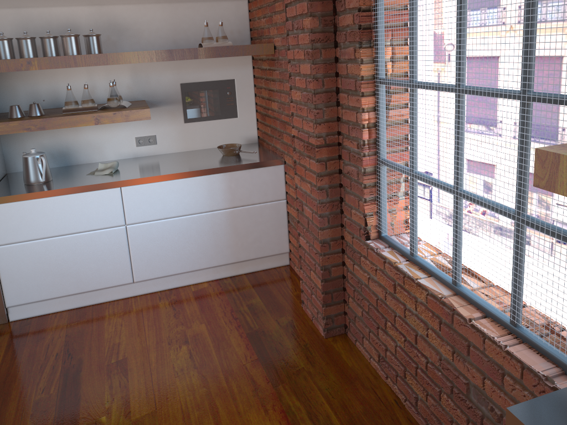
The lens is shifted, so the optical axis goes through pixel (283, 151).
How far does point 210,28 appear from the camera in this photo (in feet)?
13.1

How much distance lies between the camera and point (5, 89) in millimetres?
3601

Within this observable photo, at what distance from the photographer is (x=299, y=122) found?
280 centimetres

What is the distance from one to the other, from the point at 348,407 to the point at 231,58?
2771 millimetres

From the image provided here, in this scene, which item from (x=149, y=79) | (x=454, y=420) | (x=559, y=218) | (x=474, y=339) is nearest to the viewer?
(x=474, y=339)

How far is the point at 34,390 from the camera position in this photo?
257 centimetres

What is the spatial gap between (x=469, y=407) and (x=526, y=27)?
4.52 ft

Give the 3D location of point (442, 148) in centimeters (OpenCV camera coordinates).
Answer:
(215, -4, 660)

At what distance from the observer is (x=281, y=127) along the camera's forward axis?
362 cm

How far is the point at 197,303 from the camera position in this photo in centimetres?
334

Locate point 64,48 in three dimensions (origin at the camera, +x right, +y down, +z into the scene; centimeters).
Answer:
(-145, -68, 323)

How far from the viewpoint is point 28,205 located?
3136mm

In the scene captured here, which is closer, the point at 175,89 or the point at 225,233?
the point at 225,233

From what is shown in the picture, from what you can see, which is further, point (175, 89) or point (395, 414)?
point (175, 89)

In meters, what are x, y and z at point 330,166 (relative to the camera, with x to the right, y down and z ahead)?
(0.26, 0.09, 2.66)

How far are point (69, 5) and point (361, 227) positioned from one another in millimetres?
2717

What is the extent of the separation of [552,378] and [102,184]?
274 cm

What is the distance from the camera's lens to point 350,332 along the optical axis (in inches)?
112

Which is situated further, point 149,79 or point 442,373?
point 149,79

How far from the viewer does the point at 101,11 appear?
371 centimetres

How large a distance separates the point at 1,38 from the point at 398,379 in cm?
308

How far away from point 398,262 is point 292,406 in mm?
869

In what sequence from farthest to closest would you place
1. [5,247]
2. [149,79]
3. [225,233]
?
[149,79] → [225,233] → [5,247]
